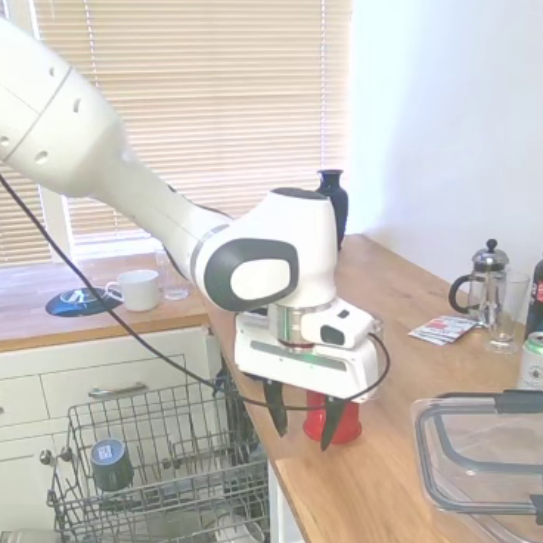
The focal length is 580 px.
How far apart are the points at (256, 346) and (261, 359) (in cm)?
2.0
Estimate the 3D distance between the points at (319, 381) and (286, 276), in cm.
16.3
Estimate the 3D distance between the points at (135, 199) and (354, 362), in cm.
32.1
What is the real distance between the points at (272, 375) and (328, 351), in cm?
10.5
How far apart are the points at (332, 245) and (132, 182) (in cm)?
24.1
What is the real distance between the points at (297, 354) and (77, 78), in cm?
40.7
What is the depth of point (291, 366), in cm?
75.5
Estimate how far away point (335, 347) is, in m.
0.694
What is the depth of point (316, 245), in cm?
65.8
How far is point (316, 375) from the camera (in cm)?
73.7
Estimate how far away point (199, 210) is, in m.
0.719
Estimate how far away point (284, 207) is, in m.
0.642
